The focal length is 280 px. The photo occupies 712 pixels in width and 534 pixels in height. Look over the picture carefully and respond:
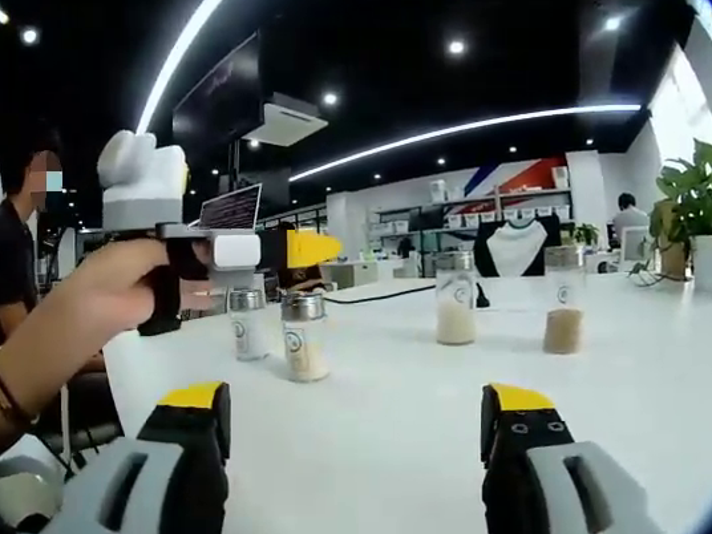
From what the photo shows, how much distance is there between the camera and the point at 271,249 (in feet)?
0.65

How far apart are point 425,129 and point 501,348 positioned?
14.784 ft

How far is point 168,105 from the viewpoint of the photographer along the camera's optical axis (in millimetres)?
2474

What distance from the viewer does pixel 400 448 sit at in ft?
0.51

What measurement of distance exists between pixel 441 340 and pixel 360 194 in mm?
5978

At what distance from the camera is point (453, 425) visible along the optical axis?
0.17 meters

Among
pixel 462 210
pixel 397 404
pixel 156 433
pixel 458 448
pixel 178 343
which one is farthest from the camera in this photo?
pixel 462 210

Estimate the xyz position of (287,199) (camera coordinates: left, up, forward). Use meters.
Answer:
(0.506, 0.496, 1.995)

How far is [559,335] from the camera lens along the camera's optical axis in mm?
252

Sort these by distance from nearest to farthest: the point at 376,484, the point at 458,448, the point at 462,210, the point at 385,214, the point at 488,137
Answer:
the point at 376,484 < the point at 458,448 < the point at 488,137 < the point at 462,210 < the point at 385,214

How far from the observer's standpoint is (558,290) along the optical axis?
0.836 feet

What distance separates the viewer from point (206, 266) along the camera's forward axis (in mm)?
179

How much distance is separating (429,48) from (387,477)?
318.6 centimetres

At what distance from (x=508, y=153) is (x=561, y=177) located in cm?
117.5

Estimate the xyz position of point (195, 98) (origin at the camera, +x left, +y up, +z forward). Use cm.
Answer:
(60.6, 63.3, 79.4)

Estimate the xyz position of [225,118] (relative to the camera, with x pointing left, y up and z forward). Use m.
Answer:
(0.405, 0.456, 0.712)

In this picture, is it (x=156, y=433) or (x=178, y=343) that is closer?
(x=156, y=433)

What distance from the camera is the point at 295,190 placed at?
564.3cm

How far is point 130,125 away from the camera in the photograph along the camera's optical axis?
8.277 feet

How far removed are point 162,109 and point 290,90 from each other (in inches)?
66.76

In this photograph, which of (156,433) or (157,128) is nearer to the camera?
(156,433)

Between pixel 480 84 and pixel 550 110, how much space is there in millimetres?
1005

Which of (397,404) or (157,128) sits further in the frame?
(157,128)
